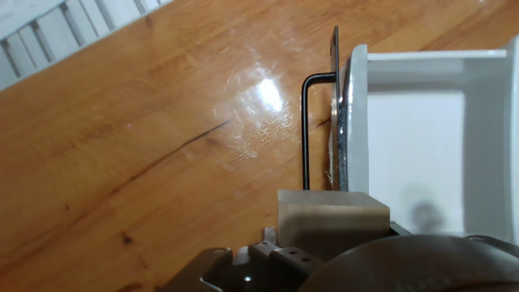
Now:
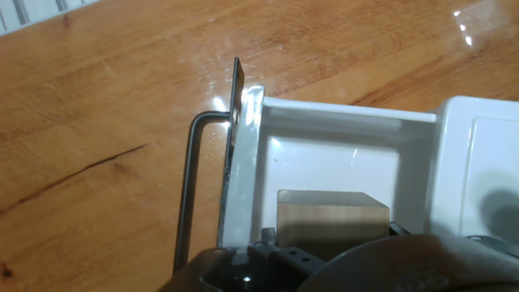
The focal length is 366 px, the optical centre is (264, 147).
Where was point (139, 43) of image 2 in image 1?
[215, 36]
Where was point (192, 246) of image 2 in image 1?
hidden
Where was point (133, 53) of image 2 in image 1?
[210, 44]
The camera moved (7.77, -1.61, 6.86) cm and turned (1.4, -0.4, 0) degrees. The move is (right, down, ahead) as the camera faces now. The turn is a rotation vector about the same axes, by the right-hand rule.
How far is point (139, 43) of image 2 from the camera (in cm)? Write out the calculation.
In image 1: (215, 36)
Lens distortion: small
Without the rotation = (215, 36) rotated by (-1.4, 0.4, 0) degrees = (218, 46)
Disparity in x = 218 - 139 = 79 px
Pixels from centre = 218 - 264 = -46 px
Depth = (focal length * move right - pixels from centre * move ahead) / disparity = (366 * 7.77 - (-46) * 6.86) / 79 = (2843.82 - (-315.56)) / 79 = 3159.38 / 79 = 40.0 cm
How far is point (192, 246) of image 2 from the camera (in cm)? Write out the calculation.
In image 1: hidden, so can't triangulate
Depth ~ 39.2 cm
